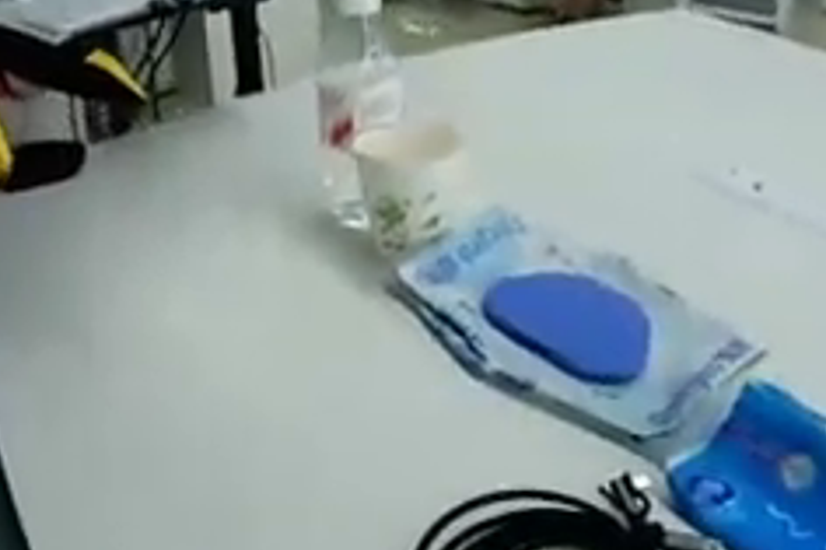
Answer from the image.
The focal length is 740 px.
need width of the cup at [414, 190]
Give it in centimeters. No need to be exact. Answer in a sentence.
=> The span of the cup at [414, 190] from edge to edge is 7 cm.
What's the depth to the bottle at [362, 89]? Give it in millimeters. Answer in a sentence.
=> Seen from the camera, the bottle at [362, 89] lies at a depth of 478 mm.
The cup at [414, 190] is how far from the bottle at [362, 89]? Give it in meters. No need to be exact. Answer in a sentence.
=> A straight line from the bottle at [362, 89] to the cup at [414, 190] would be 0.09 m long.
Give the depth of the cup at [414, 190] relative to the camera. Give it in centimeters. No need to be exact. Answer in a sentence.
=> In camera coordinates, the cup at [414, 190] has a depth of 46 cm.
